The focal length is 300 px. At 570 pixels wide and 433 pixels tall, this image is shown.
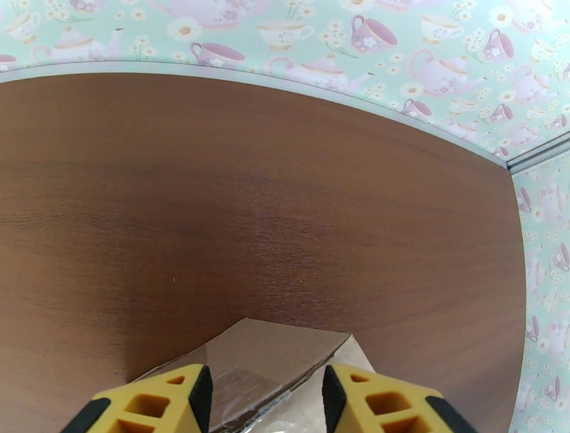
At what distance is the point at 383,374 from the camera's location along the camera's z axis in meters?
0.300

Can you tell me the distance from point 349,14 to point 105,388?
17.42 inches

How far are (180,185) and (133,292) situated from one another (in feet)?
0.350

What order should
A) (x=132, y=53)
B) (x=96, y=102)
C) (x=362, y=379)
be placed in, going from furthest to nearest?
1. (x=132, y=53)
2. (x=96, y=102)
3. (x=362, y=379)

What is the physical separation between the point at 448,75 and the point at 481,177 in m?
0.231

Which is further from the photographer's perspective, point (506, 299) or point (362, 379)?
point (506, 299)

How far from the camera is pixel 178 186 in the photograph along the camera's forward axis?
0.876ft

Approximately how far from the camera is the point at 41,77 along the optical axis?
0.230m

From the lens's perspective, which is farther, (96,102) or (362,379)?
(96,102)

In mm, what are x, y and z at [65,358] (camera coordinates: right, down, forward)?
(-194, 126, 187)

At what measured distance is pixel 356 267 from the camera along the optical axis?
317mm

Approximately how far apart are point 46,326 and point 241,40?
0.360 metres

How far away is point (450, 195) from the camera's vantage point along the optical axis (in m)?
0.415

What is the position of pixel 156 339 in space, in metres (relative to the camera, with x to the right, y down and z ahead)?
(-0.110, 0.106, 0.227)

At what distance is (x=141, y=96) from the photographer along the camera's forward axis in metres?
0.272

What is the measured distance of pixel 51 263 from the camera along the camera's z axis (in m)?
0.204

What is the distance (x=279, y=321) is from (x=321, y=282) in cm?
5.8

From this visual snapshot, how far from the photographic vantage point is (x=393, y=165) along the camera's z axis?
0.377m

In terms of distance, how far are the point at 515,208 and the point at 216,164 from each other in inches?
25.39

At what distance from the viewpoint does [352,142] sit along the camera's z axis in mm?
358

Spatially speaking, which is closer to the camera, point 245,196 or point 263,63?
point 245,196

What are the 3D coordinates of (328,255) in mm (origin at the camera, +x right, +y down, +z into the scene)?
(45, 40, 307)

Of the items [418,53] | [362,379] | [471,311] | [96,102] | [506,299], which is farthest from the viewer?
[506,299]
